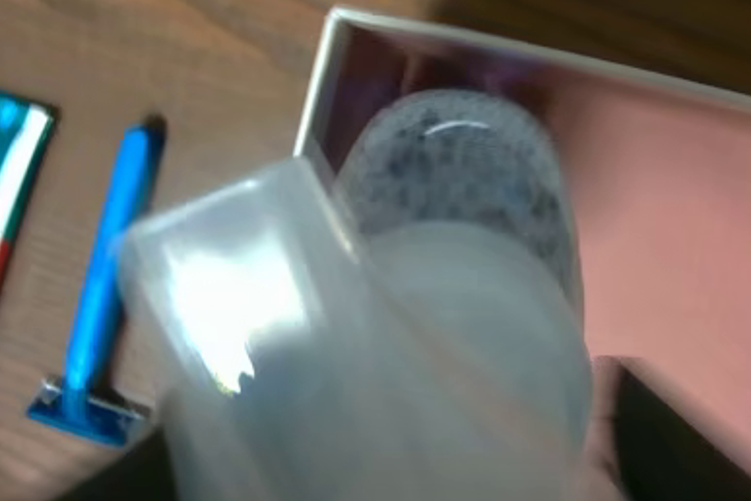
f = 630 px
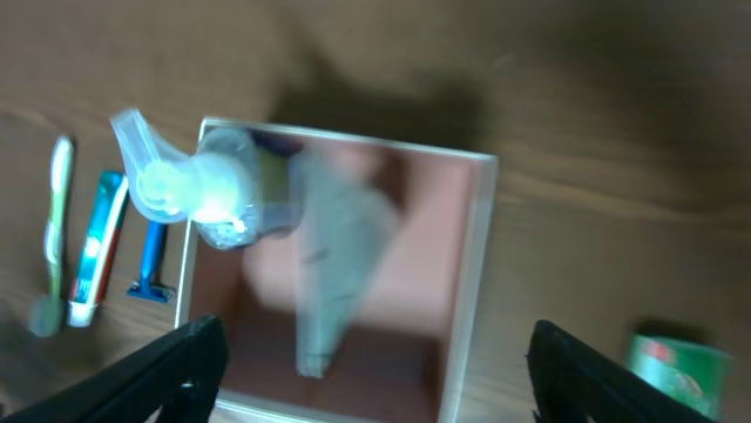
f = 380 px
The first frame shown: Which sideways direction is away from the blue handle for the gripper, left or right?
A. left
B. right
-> B.
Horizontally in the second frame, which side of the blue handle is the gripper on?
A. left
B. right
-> B.
